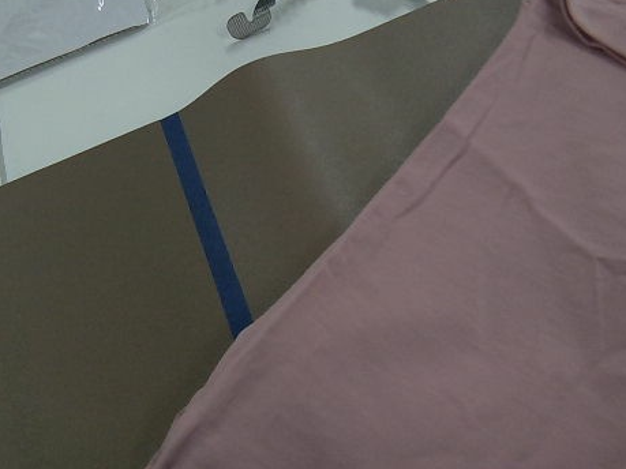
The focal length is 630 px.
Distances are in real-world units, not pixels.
The segment joining the spot at (538,247) and the spot at (60,258) has a length of 20.8cm.
A string stretched from the spot at (276,385) to the spot at (216,396) would measure 2.4cm.
The vector from the spot at (246,167) to the spot at (6,436) has a length of 15.2cm.
From the viewpoint of this photo, the spot at (216,396) is 24.7cm away.
The distance between the lens and the spot at (183,321) is 26.4cm.
The spot at (246,167) is at a depth of 29.4cm.
From the lens, the spot at (276,385) is about 24.5cm away.
